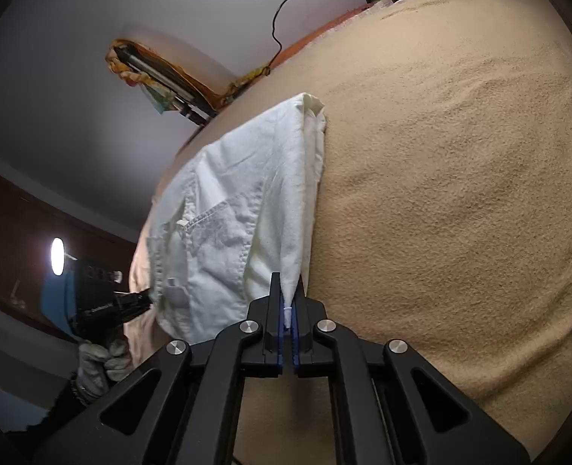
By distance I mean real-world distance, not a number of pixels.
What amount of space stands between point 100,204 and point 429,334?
1.734 m

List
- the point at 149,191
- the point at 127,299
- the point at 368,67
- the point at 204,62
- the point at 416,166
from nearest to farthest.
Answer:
the point at 416,166, the point at 368,67, the point at 127,299, the point at 204,62, the point at 149,191

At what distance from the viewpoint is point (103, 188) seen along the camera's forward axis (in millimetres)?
999

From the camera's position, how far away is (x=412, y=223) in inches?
4.05

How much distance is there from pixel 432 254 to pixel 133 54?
0.596m

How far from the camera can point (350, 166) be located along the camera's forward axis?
142 mm

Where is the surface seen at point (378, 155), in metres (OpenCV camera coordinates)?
(0.057, -0.047, 0.129)

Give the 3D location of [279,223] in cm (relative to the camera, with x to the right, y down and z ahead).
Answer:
(-0.3, -0.5, 12.6)

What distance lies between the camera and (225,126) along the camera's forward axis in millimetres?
362

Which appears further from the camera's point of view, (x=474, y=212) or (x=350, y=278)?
(x=350, y=278)

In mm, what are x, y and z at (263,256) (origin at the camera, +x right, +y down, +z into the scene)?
(-12, 13, 130)

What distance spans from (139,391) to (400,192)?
13.9 centimetres

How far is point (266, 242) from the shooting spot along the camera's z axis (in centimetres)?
13.1

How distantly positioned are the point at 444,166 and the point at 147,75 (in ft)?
1.817

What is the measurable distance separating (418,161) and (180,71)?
50.2 centimetres

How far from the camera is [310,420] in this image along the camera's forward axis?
99 millimetres

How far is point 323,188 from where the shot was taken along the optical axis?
0.153 m

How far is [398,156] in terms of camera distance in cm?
11.9

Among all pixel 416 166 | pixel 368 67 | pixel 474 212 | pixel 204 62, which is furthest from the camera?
pixel 204 62

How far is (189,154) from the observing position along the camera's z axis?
0.472 metres

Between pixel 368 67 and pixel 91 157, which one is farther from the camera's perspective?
pixel 91 157

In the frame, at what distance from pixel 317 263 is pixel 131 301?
26.3 centimetres

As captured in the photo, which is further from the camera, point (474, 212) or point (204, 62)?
point (204, 62)
